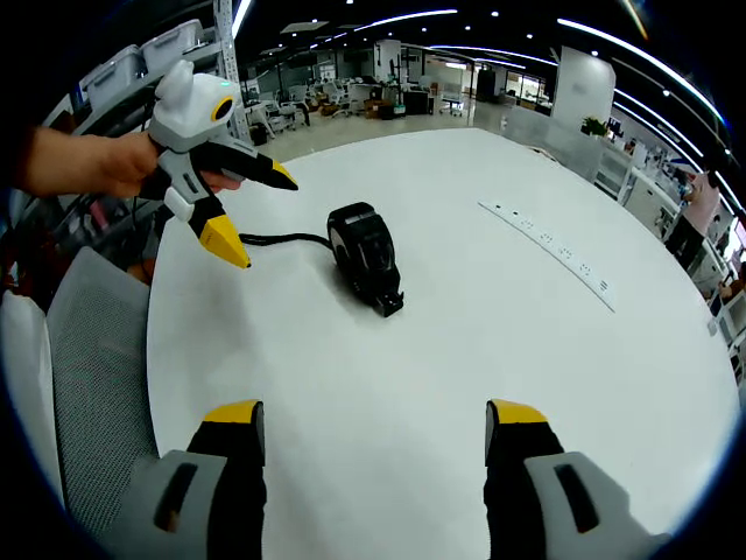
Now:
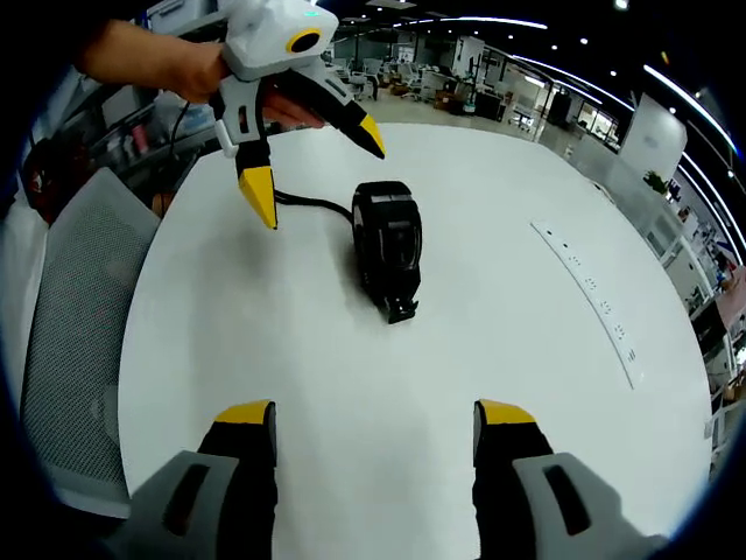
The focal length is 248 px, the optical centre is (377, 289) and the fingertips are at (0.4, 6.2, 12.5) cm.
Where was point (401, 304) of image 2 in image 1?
[390, 298]
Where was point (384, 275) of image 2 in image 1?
[370, 280]
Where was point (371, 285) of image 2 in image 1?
[362, 291]
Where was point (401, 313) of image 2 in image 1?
[393, 305]
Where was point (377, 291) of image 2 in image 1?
[367, 294]
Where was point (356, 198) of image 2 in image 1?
[331, 224]
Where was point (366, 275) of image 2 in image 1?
[356, 284]
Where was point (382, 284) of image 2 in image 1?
[371, 287]
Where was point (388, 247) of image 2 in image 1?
[369, 256]
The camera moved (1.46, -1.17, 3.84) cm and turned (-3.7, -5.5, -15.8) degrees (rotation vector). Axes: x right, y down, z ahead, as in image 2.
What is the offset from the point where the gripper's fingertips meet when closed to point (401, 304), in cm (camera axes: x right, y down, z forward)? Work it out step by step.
Same point in image 1: (390, 298)
Lens distortion: small
With the camera's turn undone = (390, 298) rotated by (3.7, 5.5, 15.8) degrees = (413, 289)
Disparity in y = 289 - 304 = -15 px
Pixels from centre = 289 - 289 = 0 px
Depth = (focal length × move down - pixels from centre × move ahead) / disparity = (248 × (-1.17) - 0 × 3.84) / (-15) = (-290.16 - 0) / (-15) = -290.16 / (-15) = 19.3 cm
Right of the camera = (x - centre x) × depth / focal length = (401 - 377) × 19.3 / 248 = 1.9 cm
Down from the camera = (y - centre y) × depth / focal length = (304 - 289) × 19.3 / 248 = 1.2 cm
From the fingertips = (right, down, depth) - fingertips = (1.9, 1.2, 19.3) - (0.4, 6.2, 12.5) = (1.5, -5.0, 6.8) cm
Would closing now pinch that exact spot? no
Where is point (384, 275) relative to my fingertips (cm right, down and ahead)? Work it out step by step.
Same point in image 1: (370, 280)
Lens distortion: small
With the camera's turn undone = (370, 280) rotated by (3.7, 5.5, 15.8) degrees = (399, 266)
Disparity in x = 399 - 384 = 15 px
Pixels from centre = 399 - 377 = 22 px
Depth = (focal length × move right - pixels from centre × move ahead) / disparity = (248 × 1.46 - 22 × 3.84) / 15 = (362.08 - 84.48) / 15 = 277.6 / 15 = 18.5 cm
Right of the camera = (x - centre x) × depth / focal length = (384 - 377) × 18.5 / 248 = 0.5 cm
Down from the camera = (y - centre y) × depth / focal length = (275 - 289) × 18.5 / 248 = -1.0 cm
From the fingertips = (right, down, depth) - fingertips = (0.5, -1.0, 18.5) - (0.4, 6.2, 12.5) = (0.1, -7.2, 6.0) cm
Would closing now pinch that exact spot? no
